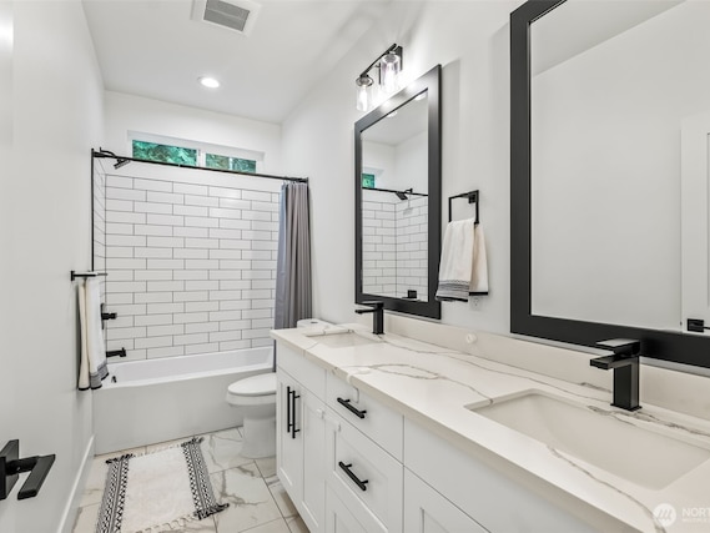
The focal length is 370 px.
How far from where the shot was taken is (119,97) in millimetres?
3179

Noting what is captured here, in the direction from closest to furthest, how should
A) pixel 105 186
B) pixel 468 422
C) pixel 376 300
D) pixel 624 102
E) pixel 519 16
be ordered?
pixel 468 422, pixel 624 102, pixel 519 16, pixel 376 300, pixel 105 186

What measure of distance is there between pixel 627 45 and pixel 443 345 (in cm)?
121

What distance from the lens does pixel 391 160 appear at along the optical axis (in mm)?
2052

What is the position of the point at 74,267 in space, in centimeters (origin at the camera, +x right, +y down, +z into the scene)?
(-143, 1, 196)

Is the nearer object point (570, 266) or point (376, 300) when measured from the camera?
point (570, 266)

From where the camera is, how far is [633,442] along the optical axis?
0.82 metres

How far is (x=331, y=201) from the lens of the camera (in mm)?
2764

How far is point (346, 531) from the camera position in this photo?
4.26ft

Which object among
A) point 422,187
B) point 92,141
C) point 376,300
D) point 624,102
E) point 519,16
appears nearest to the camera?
point 624,102

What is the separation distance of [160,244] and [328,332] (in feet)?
6.71

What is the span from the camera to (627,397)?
896mm

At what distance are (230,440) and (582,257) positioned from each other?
2.60 metres

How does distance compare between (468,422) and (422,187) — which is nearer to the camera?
(468,422)

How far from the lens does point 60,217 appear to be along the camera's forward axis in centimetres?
169

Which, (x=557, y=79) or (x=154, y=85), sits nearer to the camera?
(x=557, y=79)

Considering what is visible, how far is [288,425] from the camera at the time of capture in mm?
1831

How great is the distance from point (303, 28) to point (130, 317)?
8.48ft

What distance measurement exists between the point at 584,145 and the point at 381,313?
1.22 m

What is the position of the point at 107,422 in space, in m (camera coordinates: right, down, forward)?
(-1.66, 1.05, 2.58)

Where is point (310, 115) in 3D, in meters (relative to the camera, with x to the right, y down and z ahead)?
(-0.37, -1.25, 3.10)

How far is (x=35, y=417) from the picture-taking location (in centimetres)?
132

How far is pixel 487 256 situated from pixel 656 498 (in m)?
0.99
